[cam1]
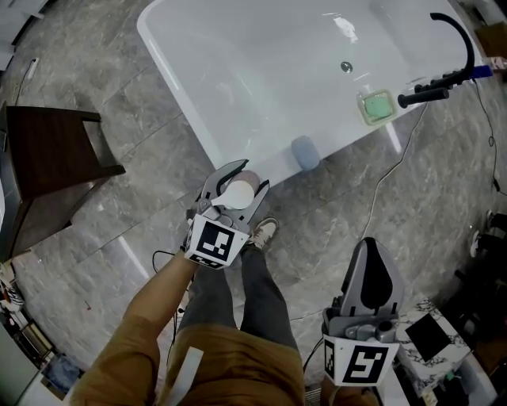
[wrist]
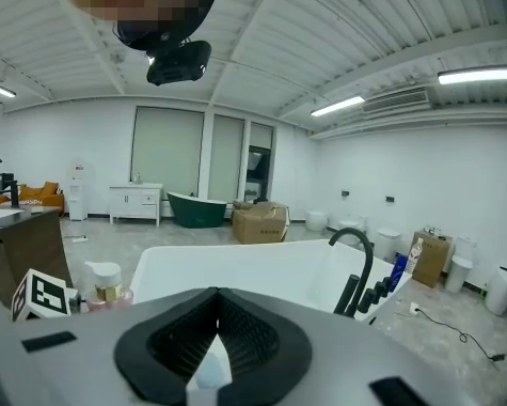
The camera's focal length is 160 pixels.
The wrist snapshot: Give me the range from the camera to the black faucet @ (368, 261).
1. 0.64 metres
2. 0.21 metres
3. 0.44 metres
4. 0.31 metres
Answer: 3.
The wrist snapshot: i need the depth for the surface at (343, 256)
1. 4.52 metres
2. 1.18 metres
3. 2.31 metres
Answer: 2.
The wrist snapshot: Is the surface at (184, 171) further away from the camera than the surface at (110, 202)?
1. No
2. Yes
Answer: 2.
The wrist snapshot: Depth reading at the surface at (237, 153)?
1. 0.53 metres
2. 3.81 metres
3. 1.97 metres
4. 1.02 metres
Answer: 2.
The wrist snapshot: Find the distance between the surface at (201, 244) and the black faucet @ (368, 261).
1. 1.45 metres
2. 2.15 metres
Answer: 2.
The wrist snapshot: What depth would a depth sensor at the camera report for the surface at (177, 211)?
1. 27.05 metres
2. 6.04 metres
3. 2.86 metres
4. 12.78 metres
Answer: 3.
